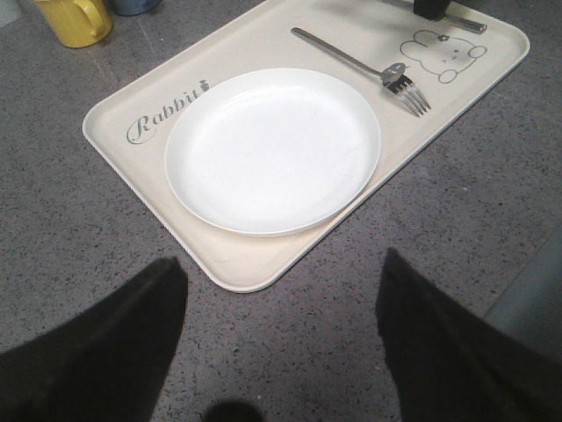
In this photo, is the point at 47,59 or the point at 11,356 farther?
the point at 47,59

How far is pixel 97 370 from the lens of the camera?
0.246ft

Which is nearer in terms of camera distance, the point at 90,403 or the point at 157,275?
the point at 90,403

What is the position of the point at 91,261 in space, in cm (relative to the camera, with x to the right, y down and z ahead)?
(-15.0, 5.5, 34.3)

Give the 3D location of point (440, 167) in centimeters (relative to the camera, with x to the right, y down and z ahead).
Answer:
(13.0, -2.0, 35.5)

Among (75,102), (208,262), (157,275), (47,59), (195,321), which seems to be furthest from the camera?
(47,59)

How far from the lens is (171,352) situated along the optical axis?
107 mm

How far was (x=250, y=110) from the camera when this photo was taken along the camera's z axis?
412 mm

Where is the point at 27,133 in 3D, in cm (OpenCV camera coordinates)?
(-25.7, -5.9, 43.9)

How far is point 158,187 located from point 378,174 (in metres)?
0.188

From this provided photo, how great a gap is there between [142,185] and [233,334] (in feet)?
0.522

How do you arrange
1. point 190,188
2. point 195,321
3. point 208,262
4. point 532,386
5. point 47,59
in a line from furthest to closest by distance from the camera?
point 47,59 → point 190,188 → point 208,262 → point 195,321 → point 532,386

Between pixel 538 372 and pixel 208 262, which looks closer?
pixel 538 372

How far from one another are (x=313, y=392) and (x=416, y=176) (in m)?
0.185

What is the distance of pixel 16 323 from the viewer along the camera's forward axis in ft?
1.050

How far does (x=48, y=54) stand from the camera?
0.517 meters

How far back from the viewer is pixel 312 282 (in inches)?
12.24

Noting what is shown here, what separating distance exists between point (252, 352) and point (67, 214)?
205 mm

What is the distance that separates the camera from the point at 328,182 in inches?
13.87

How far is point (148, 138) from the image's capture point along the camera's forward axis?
0.411 meters

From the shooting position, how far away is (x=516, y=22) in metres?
0.445

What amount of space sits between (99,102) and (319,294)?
0.962 feet

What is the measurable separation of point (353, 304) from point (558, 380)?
237 mm
